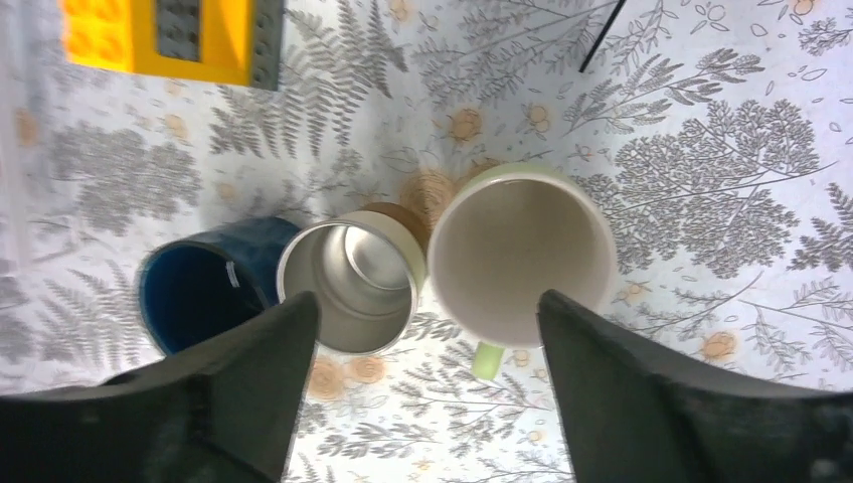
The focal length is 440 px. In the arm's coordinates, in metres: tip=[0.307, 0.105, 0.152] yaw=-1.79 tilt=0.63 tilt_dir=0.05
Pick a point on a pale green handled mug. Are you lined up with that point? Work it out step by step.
Pale green handled mug: pixel (522, 236)
Where the gripper would land if lowered vertically: (456, 248)
Gap right in the picture ≈ 0.033 m
Gap up in the picture ≈ -0.013 m (measured parallel to the ground, though from here the point appears above the landing spot)
Picture right, in the arm's axes = (cos(yaw), sin(yaw)) = (cos(-1.79), sin(-1.79)) = (-0.217, -0.976)
Picture up, in the arm's axes = (-sin(yaw), cos(yaw)) = (0.976, -0.217)
Move = gap right × picture right + gap up × picture up = 0.033 × (-0.217, -0.976) + (-0.013) × (0.976, -0.217) = (-0.020, -0.029) m
Target = tip + move = (0.307, 0.105) + (-0.020, -0.029) = (0.287, 0.076) m
Distance to move = √((-0.020)² + (-0.029)²) = 0.035 m
Lined up (within 0.02 m)? 0.035 ≥ 0.02, so no
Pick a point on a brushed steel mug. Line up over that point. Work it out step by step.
Brushed steel mug: pixel (353, 259)
Where the gripper would land if lowered vertically: (456, 248)
Gap right in the picture ≈ -0.086 m
Gap up in the picture ≈ -0.036 m
Picture right, in the arm's axes = (cos(yaw), sin(yaw)) = (cos(-1.79), sin(-1.79)) = (-0.217, -0.976)
Picture up, in the arm's axes = (-sin(yaw), cos(yaw)) = (0.976, -0.217)
Move = gap right × picture right + gap up × picture up = -0.086 × (-0.217, -0.976) + (-0.036) × (0.976, -0.217) = (-0.016, 0.092) m
Target = tip + move = (0.307, 0.105) + (-0.016, 0.092) = (0.291, 0.197) m
Distance to move = √((-0.016)² + 0.092²) = 0.093 m
Lined up to begin with (within 0.02 m)? 0.093 ≥ 0.02, so no
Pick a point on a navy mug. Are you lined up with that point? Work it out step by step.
Navy mug: pixel (208, 274)
Where the gripper would land if lowered vertically: (456, 248)
Gap right in the picture ≈ -0.183 m
Gap up in the picture ≈ -0.042 m
Picture right, in the arm's axes = (cos(yaw), sin(yaw)) = (cos(-1.79), sin(-1.79)) = (-0.217, -0.976)
Picture up, in the arm's axes = (-sin(yaw), cos(yaw)) = (0.976, -0.217)
Move = gap right × picture right + gap up × picture up = -0.183 × (-0.217, -0.976) + (-0.042) × (0.976, -0.217) = (-0.001, 0.188) m
Target = tip + move = (0.307, 0.105) + (-0.001, 0.188) = (0.306, 0.293) m
Distance to move = √((-0.001)² + 0.188²) = 0.188 m
Lined up (within 0.02 m)? 0.188 ≥ 0.02, so no
